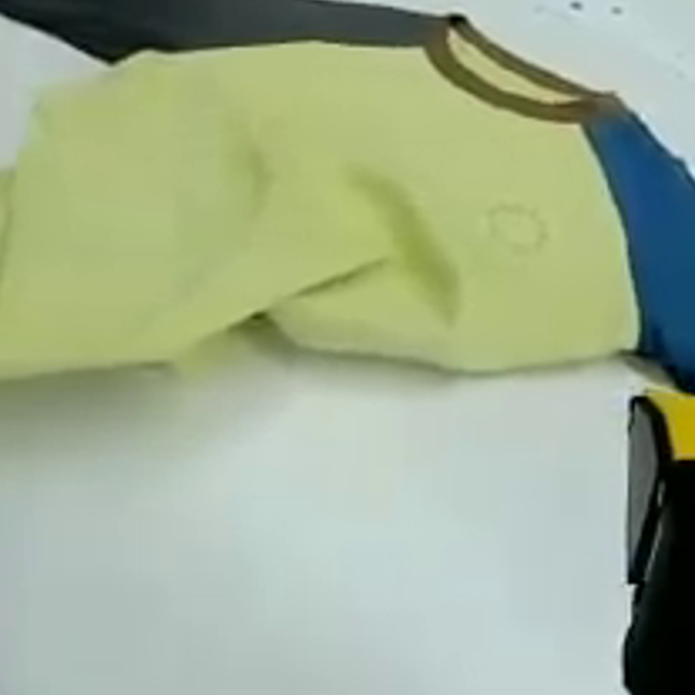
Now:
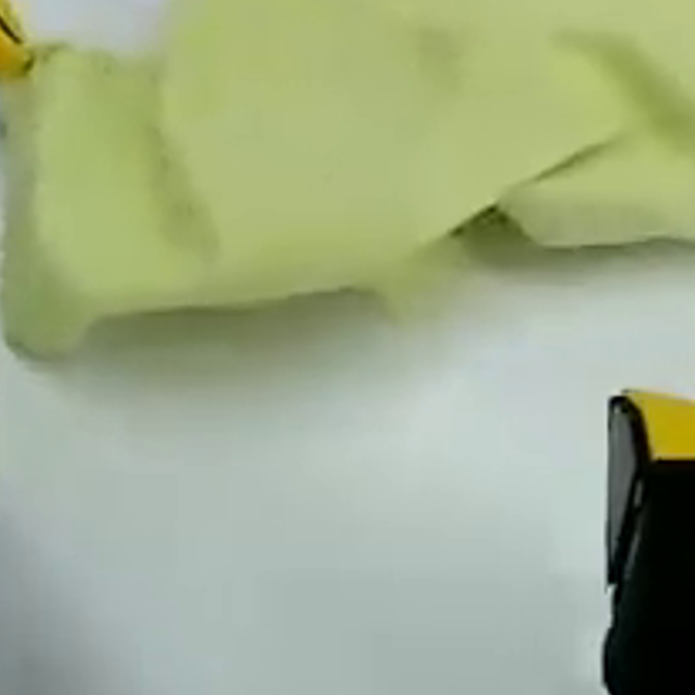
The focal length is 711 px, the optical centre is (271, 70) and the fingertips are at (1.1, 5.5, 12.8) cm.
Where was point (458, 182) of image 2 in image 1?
[236, 289]
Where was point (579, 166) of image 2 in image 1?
[342, 286]
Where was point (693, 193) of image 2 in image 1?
[427, 325]
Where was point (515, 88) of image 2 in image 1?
[303, 213]
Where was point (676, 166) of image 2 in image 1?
[419, 301]
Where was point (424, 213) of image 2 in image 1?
[210, 314]
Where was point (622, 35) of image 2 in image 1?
[399, 180]
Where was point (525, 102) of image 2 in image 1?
[308, 226]
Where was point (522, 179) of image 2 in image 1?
[289, 292]
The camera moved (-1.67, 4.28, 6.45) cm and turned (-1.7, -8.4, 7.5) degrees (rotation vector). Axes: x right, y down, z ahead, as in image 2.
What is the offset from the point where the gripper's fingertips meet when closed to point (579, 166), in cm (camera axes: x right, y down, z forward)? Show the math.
Same point in image 1: (342, 286)
Lens distortion: too large to triangulate
Depth by eye: about 19.9 cm
Right of the camera: about 9.3 cm
Down from the camera: about 2.9 cm
Offset = (right, down, depth) - fingertips = (9.3, 2.9, 19.9) - (1.1, 5.5, 12.8) = (8.2, -2.6, 7.1) cm
Between the fingers? no
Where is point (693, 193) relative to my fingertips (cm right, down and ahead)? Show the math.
Same point in image 1: (427, 325)
Lens distortion: too large to triangulate
Depth by eye: about 18.0 cm
Right of the camera: about 12.4 cm
Down from the camera: about 3.6 cm
Offset = (right, down, depth) - fingertips = (12.4, 3.6, 18.0) - (1.1, 5.5, 12.8) = (11.3, -1.9, 5.2) cm
Between the fingers? no
